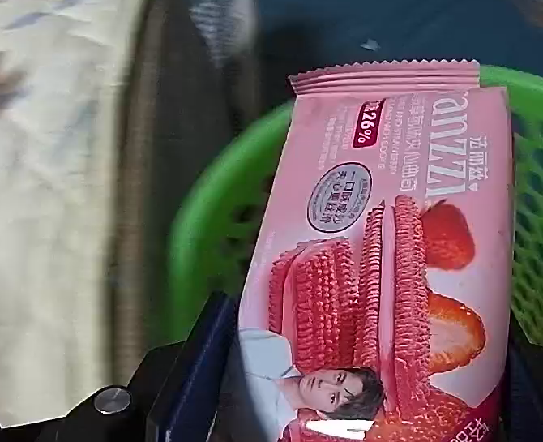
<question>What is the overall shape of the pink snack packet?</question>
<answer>Roughly rectangular</answer>
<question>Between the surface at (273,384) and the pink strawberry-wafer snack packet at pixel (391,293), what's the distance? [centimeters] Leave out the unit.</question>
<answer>3.0</answer>
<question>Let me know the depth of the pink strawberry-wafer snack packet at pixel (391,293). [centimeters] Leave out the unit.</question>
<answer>9.8</answer>
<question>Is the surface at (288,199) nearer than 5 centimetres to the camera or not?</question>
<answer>No.</answer>
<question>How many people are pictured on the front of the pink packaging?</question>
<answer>One person is pictured on the front of the packaging.</answer>
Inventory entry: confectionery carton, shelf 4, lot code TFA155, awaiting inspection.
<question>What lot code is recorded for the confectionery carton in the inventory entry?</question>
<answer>The recorded lot code is TFA155.</answer>
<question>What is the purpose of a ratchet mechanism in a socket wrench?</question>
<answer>It allows a fastener to be turned in one direction while the handle swings back freely without removing the socket.</answer>
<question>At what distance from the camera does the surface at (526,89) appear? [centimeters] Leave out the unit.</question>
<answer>25.1</answer>
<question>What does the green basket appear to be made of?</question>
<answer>Plastic</answer>
